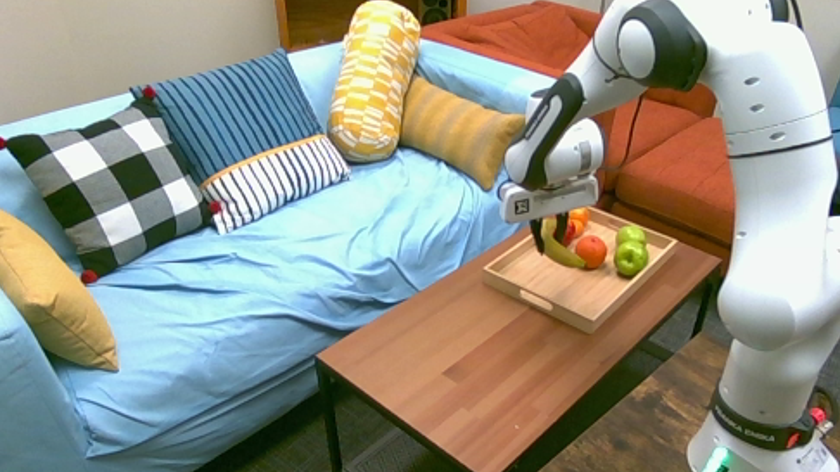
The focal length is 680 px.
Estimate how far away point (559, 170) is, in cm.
115.3
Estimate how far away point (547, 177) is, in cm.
114.7
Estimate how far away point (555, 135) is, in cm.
106.1
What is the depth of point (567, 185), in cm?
133.6
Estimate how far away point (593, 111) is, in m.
1.019
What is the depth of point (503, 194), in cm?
131.5
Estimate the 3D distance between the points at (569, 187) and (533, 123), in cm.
27.5
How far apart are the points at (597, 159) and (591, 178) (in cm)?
14.6
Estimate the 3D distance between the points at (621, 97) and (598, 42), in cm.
8.7
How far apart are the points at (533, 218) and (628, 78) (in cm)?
44.1
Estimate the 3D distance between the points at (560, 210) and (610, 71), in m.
0.427
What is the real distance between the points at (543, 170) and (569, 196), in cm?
23.1
